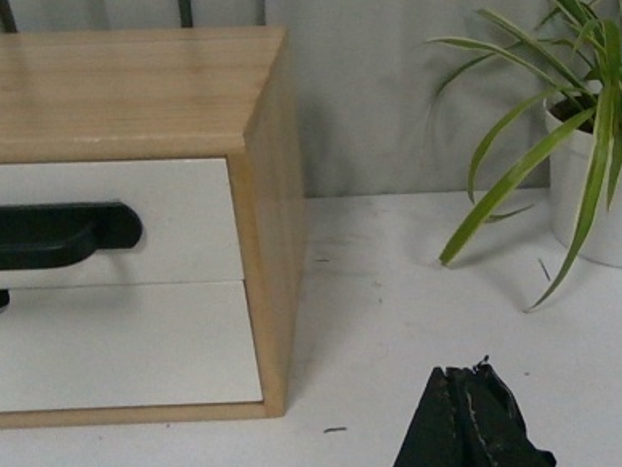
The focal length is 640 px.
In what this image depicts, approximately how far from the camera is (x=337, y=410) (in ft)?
1.457

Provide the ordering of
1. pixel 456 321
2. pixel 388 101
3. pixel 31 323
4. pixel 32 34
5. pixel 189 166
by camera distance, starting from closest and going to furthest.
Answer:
1. pixel 189 166
2. pixel 31 323
3. pixel 456 321
4. pixel 32 34
5. pixel 388 101

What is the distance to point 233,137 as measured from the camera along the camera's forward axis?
1.096ft

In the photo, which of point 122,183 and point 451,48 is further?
point 451,48

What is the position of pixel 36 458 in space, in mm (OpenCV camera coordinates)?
(-178, 146, 432)

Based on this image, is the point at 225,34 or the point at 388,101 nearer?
the point at 225,34

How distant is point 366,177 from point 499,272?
19.7 centimetres

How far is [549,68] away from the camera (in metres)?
0.607

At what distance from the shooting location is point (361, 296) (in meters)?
0.559

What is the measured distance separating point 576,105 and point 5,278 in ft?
1.568

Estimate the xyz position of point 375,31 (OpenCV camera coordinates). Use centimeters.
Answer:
(6.3, -19.4, 60.9)

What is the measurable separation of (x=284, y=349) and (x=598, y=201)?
298 mm

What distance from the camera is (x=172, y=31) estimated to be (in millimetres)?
560

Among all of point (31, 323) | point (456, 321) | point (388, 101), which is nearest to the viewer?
point (31, 323)

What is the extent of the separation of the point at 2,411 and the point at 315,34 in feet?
1.341

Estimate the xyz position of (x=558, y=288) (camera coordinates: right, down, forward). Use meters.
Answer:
(0.218, 0.048, 0.543)

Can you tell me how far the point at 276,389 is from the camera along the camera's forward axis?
42.9 centimetres

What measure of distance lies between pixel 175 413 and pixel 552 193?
397 mm

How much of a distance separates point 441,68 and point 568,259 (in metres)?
0.240

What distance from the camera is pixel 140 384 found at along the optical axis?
0.427 m

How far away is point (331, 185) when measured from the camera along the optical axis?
71.2 centimetres

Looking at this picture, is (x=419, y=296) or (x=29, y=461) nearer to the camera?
(x=29, y=461)

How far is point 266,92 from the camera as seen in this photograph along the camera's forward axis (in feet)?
1.369
